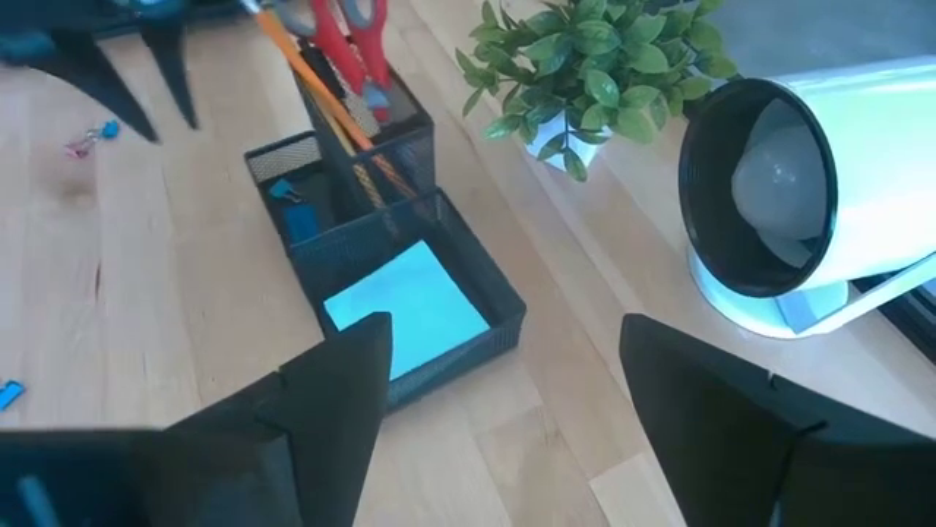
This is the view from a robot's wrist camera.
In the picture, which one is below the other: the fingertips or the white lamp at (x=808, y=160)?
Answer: The fingertips appear below the white lamp at (x=808, y=160) in the picture.
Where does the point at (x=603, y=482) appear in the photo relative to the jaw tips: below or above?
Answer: The point at (x=603, y=482) appears below the jaw tips in the photo.
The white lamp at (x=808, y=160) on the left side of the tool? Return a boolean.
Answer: false
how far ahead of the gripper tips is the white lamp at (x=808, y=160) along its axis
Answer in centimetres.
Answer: Looks like 13.3 centimetres.
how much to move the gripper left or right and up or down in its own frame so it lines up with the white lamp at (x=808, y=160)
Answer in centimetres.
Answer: Go 15.3 centimetres right and 2.3 centimetres up.
